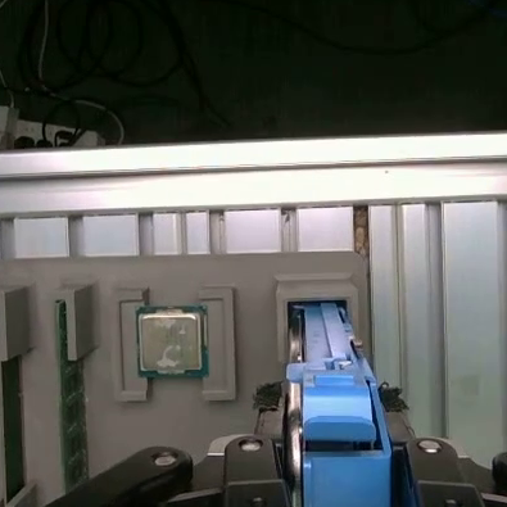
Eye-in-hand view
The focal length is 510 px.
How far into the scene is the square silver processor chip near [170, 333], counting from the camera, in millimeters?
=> 263 millimeters
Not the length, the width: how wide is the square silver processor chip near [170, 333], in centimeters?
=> 3.4 centimeters
